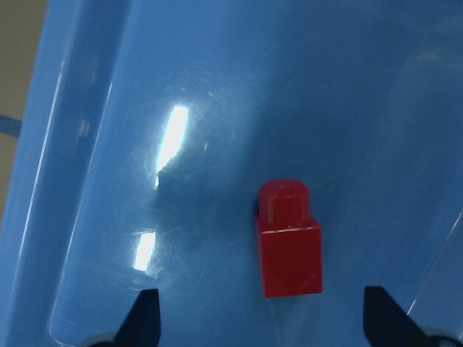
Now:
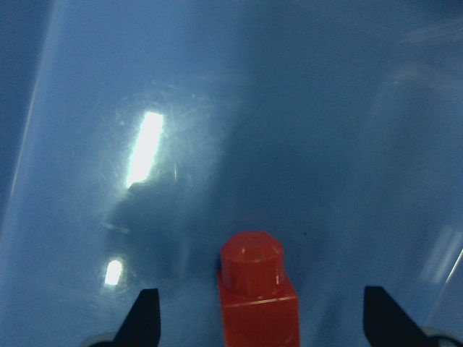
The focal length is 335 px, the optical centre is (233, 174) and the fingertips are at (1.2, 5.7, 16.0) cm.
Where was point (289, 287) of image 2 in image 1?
[313, 220]
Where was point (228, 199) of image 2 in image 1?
[264, 152]
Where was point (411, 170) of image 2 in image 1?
[425, 137]
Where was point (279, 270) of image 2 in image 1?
[305, 206]
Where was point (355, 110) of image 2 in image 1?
[377, 85]
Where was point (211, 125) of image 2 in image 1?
[251, 91]
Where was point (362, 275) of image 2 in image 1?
[376, 222]
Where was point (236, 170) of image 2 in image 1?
[272, 129]
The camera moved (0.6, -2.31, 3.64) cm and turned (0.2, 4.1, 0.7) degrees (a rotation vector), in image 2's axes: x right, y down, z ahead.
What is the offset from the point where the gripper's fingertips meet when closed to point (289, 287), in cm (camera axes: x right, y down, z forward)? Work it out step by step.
Same point in image 1: (313, 220)
Lens distortion: small
Without the rotation = (313, 220) rotated by (-0.2, -4.1, -0.7) degrees = (289, 220)
Parallax in y = 220 - 287 = -67 px
Pixels from centre = 220 - 174 = 46 px
Depth = (focal length * move down - pixels from centre * move ahead) / parallax = (335 * (-2.31) - 46 * 3.64) / (-67) = (-773.85 - 167.44) / (-67) = -941.29 / (-67) = 14.0 cm
Right of the camera = (x - centre x) * depth / focal length = (289 - 233) * 14.0 / 335 = 2.3 cm
Down from the camera = (y - centre y) * depth / focal length = (287 - 174) * 14.0 / 335 = 4.7 cm
From the fingertips = (right, down, depth) - fingertips = (2.3, 4.7, 14.0) - (1.2, 5.7, 16.0) = (1.1, -1.0, -2.0) cm
Would closing now pinch that exact spot? maybe
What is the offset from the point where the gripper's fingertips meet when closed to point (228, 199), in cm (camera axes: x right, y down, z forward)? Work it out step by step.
Same point in image 1: (264, 152)
Lens distortion: small
Without the rotation = (264, 152) rotated by (-0.2, -4.1, -0.7) degrees = (240, 153)
Parallax in y = 153 - 199 = -46 px
Pixels from centre = 153 - 174 = -21 px
Depth = (focal length * move down - pixels from centre * move ahead) / parallax = (335 * (-2.31) - (-21) * 3.64) / (-46) = (-773.85 - (-76.44)) / (-46) = -697.41 / (-46) = 15.2 cm
Right of the camera = (x - centre x) * depth / focal length = (228 - 233) * 15.2 / 335 = -0.2 cm
Down from the camera = (y - centre y) * depth / focal length = (199 - 174) * 15.2 / 335 = 1.1 cm
From the fingertips = (right, down, depth) - fingertips = (-0.2, 1.1, 15.2) - (1.2, 5.7, 16.0) = (-1.4, -4.6, -0.8) cm
Would closing now pinch that exact spot? no
